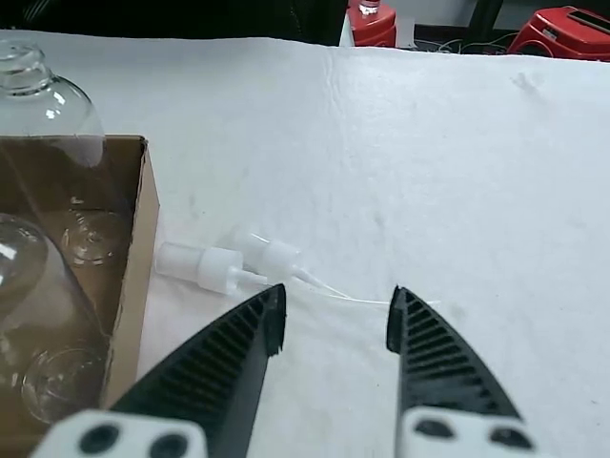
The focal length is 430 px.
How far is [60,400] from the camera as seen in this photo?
0.663ft

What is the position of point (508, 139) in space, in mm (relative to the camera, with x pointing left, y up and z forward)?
(-168, 77, 371)

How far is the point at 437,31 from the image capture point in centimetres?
191.7

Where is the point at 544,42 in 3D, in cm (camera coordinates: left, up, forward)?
(-71.6, 57.8, 133.3)

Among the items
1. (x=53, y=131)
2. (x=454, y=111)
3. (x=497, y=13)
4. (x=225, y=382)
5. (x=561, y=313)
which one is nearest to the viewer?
(x=225, y=382)

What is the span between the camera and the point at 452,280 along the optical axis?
0.267 metres

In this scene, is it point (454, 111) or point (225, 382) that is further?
point (454, 111)

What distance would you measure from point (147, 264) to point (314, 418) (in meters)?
0.123

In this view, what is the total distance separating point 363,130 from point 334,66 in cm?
10.2

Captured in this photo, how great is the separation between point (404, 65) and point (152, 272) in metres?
0.326

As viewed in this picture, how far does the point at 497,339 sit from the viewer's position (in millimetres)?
243

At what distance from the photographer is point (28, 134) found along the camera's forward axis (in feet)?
0.612

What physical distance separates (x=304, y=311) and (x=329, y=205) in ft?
0.284

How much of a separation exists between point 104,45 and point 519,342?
43.2cm

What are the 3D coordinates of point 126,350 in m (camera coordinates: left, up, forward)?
(0.084, -0.055, 0.195)

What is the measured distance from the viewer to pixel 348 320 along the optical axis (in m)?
0.243

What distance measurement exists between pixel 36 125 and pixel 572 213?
0.338m

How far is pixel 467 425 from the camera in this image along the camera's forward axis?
77 millimetres

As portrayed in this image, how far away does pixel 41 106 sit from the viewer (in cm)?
18.3

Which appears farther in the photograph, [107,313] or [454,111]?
[454,111]

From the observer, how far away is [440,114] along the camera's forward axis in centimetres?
38.7

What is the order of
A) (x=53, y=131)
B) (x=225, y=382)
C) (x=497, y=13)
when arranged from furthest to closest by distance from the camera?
(x=497, y=13)
(x=53, y=131)
(x=225, y=382)

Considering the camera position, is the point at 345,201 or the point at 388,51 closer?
the point at 345,201
